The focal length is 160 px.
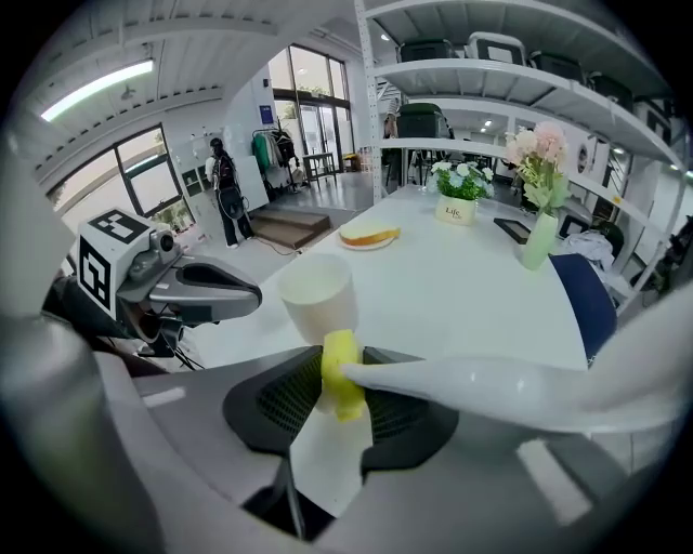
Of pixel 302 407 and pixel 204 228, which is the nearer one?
pixel 302 407

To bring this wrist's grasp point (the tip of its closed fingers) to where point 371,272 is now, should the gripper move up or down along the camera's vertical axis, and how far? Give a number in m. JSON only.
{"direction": "up", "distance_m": 0.051}

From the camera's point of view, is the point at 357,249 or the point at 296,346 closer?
the point at 296,346

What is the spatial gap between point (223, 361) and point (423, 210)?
0.67 metres

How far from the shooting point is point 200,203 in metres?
2.17

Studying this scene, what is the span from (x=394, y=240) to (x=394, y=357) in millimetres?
341

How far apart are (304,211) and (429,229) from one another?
2374 millimetres

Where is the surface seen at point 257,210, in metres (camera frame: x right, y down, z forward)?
(-1.821, -1.246, 3.007)

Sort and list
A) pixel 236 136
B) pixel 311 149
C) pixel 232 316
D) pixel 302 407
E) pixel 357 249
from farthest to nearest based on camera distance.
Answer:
1. pixel 311 149
2. pixel 236 136
3. pixel 357 249
4. pixel 232 316
5. pixel 302 407

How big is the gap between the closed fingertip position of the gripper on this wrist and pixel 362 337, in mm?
106

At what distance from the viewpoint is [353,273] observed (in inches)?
12.04

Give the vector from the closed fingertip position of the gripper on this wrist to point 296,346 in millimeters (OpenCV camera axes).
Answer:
(-59, 47, 93)

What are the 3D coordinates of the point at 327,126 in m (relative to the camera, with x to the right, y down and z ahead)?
(-0.543, -4.312, 3.895)

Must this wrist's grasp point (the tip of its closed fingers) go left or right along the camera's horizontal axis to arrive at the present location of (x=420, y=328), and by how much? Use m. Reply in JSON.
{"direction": "right", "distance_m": 0.107}

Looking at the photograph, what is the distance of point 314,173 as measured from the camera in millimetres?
3758

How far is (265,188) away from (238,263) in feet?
6.65

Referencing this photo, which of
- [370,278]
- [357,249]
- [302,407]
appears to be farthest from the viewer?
[357,249]

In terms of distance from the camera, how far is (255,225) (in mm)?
2604

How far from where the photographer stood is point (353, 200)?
2.37 metres

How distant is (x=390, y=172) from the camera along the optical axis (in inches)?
115.12

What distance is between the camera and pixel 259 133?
243.6cm

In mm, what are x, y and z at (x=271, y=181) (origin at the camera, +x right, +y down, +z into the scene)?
(-1603, -1934, 3080)

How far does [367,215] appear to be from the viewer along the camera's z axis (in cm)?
53.1

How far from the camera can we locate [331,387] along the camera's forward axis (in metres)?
0.09

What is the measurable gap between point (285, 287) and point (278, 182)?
394.0 cm

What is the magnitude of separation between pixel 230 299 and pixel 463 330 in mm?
276
